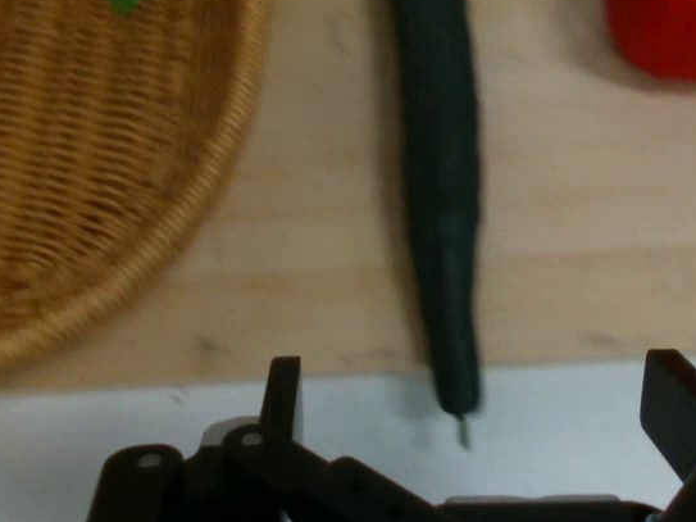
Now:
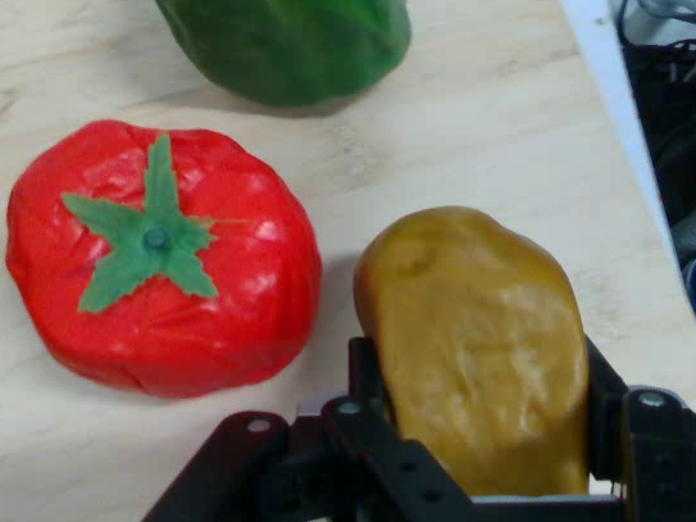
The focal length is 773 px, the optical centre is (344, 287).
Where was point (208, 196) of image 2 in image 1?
out of view
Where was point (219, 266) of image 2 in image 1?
out of view
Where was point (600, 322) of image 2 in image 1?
out of view
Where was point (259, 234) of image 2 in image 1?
out of view
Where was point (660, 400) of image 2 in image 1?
out of view
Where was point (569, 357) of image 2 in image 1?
out of view
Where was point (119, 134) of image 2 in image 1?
out of view
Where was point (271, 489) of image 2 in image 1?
out of view
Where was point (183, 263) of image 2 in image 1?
out of view
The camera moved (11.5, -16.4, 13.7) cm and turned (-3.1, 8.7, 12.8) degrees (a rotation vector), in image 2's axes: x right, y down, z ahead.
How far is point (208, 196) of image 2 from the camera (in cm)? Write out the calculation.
Same point in image 1: out of view, so can't triangulate
Depth by eye ~ 18.4 cm
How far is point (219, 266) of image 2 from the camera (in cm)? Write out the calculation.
Same point in image 1: out of view, so can't triangulate
Depth by eye ~ 18.0 cm
